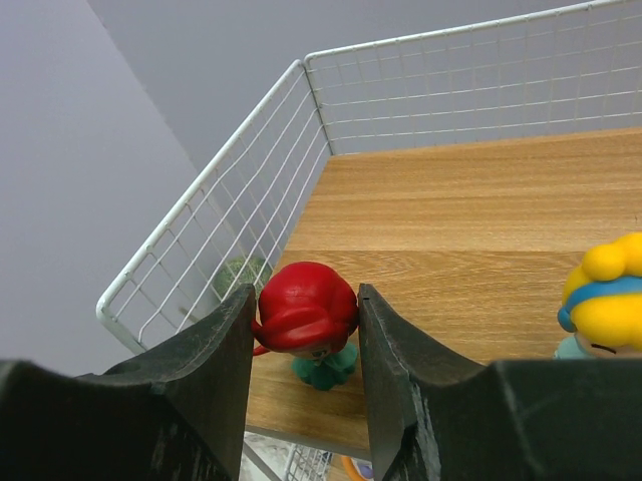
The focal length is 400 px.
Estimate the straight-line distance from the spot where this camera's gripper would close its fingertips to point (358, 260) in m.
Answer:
0.055

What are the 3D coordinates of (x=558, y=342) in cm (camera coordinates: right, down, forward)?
(8.4, 3.6, 13.9)

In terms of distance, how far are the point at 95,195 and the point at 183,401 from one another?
0.564m

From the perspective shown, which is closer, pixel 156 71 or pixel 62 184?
pixel 62 184

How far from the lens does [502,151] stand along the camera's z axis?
22.9 cm

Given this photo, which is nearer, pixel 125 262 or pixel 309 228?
pixel 309 228

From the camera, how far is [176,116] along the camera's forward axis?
0.618 m

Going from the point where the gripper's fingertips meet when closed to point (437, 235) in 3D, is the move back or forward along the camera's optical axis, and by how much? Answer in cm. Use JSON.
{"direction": "forward", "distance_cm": 4.5}

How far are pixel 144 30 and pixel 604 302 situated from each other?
23.74 inches

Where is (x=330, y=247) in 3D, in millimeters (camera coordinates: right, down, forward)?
(4, 2, 211)

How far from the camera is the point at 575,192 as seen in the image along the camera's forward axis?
0.190 m

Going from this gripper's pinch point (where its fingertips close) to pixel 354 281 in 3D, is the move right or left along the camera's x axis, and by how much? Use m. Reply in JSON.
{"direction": "right", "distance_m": 0.021}

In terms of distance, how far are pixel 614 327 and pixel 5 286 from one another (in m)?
0.563

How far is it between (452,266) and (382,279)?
3.2 centimetres

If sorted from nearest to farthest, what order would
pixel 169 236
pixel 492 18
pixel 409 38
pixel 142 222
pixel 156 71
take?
pixel 409 38
pixel 492 18
pixel 156 71
pixel 142 222
pixel 169 236

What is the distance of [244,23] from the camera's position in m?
0.469

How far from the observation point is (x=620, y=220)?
17.0cm

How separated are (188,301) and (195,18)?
441mm

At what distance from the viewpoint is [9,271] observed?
450 millimetres

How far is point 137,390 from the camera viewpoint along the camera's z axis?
0.156 feet

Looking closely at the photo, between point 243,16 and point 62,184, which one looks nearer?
point 243,16

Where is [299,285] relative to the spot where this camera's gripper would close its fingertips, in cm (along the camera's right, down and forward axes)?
(-0.2, -0.6, -2.0)

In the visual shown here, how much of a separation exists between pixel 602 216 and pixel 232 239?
2.254ft

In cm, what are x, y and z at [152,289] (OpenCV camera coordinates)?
(-27.3, 7.4, 62.7)

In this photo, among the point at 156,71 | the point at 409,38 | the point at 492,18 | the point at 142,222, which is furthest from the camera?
the point at 142,222

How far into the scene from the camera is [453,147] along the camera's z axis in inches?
9.67

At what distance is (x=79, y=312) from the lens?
1.721 ft
